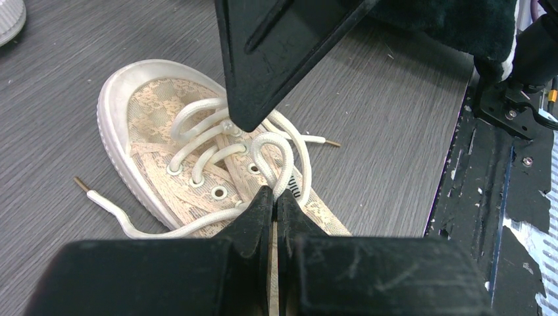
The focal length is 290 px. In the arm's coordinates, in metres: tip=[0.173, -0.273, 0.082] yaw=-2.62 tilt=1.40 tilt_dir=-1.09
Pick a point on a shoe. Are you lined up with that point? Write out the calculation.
Shoe: pixel (14, 26)
Spot straight below the gripper: (257, 229)
Gap right in the image ≈ -0.202 m
Gap up in the image ≈ 0.144 m
Image right, in the arm's axes = (cos(yaw), sin(yaw)) = (cos(-2.62), sin(-2.62)) = (-0.867, -0.498)
Image up, in the arm's axes = (-sin(yaw), cos(yaw)) = (0.498, -0.867)
Move = gap right × image right + gap up × image up = -0.202 × (-0.867, -0.498) + 0.144 × (0.498, -0.867) = (0.247, -0.024) m
Goal = tip + move = (0.173, -0.273) + (0.247, -0.024) = (0.420, -0.297) m
Distance to move = √(0.247² + (-0.024)²) = 0.248 m
Lined up (within 0.02 m)? 0.248 ≥ 0.02, so no
